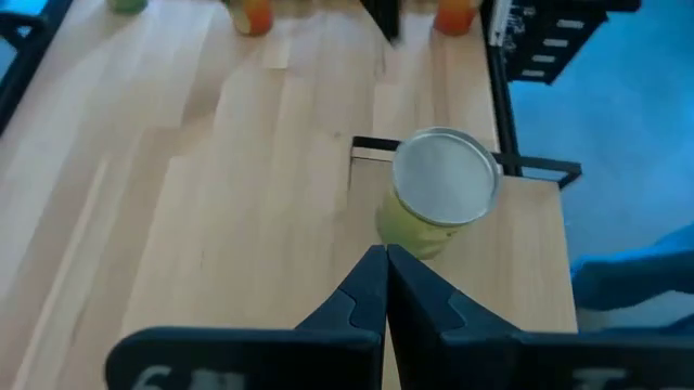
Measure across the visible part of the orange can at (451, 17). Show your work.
True size ~ 6.2 cm
Endpoints: (435, 17), (473, 17)
Apparent size = 473 - 435 = 38 px
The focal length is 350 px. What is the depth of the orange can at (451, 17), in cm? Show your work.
Depth = focal length * true size / apparent size = 350 * 6.2 / 38 = 57.1 cm
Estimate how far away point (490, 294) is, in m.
0.29
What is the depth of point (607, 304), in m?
1.00
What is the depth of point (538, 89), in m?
1.64
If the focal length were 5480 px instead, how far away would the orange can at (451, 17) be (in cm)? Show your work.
Depth = focal length * true size / apparent size = 5480 * 6.2 / 38 = 894.1 cm
